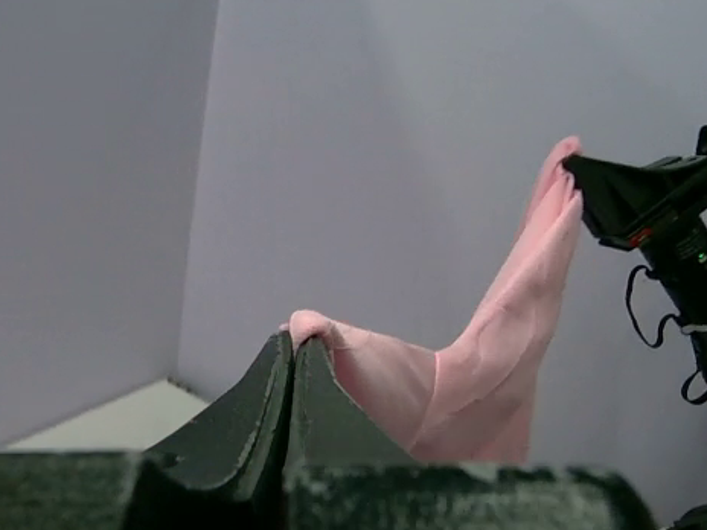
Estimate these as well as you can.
From this vantage point, how far off is point <561, 410>? [cm] Digits only.
Answer: 89.9
Is point <250, 122> at less than 200cm from the camera?
Answer: Yes.
Estimate depth: point <127, 232>. [cm] Digits only.
Answer: 99.4
what's the real distance point <226, 361> to point <445, 273>
[cm] Digits only.
Answer: 51.2
Could you figure out which of point <226, 361> and point <6, 6> is farther away?
Answer: point <226, 361>
does point <142, 308> sit closer to the lens than point <445, 273> does
Answer: No.
Can you estimate how far point <561, 410> is from point <127, 232>? [cm] Digits only.
Answer: 74.8
How far is point <142, 308> located from point <250, 122>? [cm] Digits only.
Answer: 39.5
